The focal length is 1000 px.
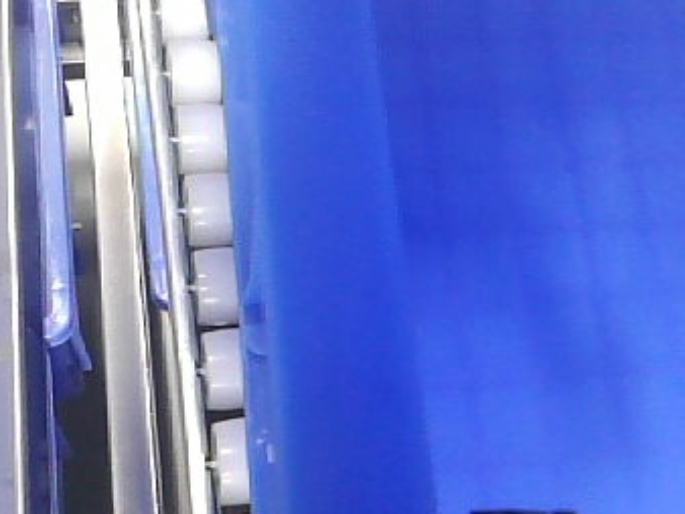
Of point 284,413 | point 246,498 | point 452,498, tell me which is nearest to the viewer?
point 284,413

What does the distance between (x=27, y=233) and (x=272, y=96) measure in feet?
0.886

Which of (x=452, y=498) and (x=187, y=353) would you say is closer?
(x=452, y=498)

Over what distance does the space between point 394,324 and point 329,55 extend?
0.035 meters

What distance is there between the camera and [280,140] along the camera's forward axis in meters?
0.112

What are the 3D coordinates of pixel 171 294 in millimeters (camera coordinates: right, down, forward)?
(-64, 14, 373)

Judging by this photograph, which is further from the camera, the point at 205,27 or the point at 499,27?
the point at 205,27

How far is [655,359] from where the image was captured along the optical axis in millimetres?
282

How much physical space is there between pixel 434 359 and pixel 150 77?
0.196 m

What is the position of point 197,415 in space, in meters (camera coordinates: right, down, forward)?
(-0.051, 0.057, 0.354)

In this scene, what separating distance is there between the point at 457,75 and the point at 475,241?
0.182 feet

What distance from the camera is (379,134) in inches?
4.45

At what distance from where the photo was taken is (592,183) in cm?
30.0

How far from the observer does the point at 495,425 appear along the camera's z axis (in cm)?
27.2

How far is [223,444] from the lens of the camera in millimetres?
342

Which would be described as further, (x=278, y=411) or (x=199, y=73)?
(x=199, y=73)

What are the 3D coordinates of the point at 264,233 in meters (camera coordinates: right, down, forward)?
(-0.008, -0.002, 0.106)

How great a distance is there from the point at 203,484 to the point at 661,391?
0.523 ft

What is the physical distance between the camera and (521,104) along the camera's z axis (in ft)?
1.009

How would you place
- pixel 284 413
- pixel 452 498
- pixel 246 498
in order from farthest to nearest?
pixel 246 498
pixel 452 498
pixel 284 413

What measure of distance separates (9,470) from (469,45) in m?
0.196

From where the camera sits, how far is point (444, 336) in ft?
0.927

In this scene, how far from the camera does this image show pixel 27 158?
1.246ft
